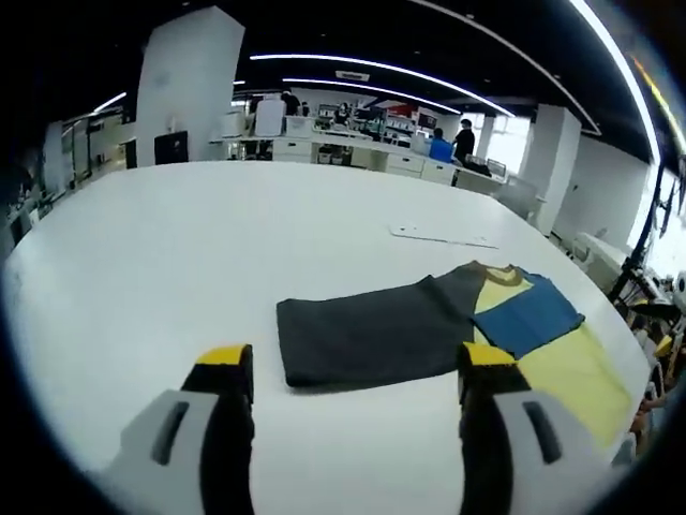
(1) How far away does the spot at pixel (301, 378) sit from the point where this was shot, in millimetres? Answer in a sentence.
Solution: The spot at pixel (301, 378) is at a depth of 168 millimeters.
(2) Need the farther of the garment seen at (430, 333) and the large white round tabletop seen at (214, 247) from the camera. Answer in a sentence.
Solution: Of the two, the garment seen at (430, 333) and the large white round tabletop seen at (214, 247), the farther is the large white round tabletop.
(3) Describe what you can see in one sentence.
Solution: Two gripper fingers with yellow tips reach over a white table where a garment with dark grey, blue and yellow parts is laid out, with people and desks in a large room behind.
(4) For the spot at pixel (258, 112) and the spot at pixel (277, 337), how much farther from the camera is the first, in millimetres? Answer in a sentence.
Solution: Relative to the spot at pixel (277, 337), the spot at pixel (258, 112) is further back by 1516 millimeters.
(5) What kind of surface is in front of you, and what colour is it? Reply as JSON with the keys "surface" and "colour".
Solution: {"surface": "table", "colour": "white"}
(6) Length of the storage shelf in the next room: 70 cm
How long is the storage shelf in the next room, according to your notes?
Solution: The storage shelf in the next room is 70 cm long.
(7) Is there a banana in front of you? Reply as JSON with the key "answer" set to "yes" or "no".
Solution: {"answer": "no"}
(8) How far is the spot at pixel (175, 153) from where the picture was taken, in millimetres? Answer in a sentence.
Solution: The distance between the camera and the spot at pixel (175, 153) comes out to 1510 millimeters.
